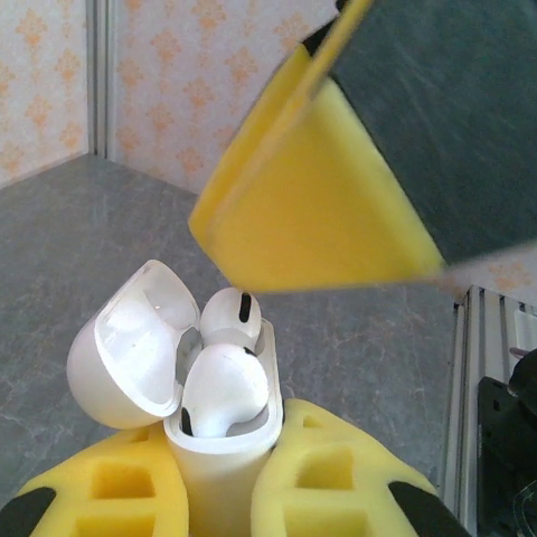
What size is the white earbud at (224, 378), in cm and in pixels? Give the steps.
True size: about 1.5 cm
Edges: (224, 344), (224, 435)
Apparent size = 435 - 344 = 91 px
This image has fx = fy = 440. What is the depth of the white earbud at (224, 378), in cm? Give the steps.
Depth = focal length * true size / apparent size = 440 * 1.5 / 91 = 7.3 cm
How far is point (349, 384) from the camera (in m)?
0.494
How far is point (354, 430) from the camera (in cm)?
7.6
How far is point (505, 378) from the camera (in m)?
0.538
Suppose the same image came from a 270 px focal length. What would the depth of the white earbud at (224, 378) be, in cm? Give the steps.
Depth = focal length * true size / apparent size = 270 * 1.5 / 91 = 4.5 cm
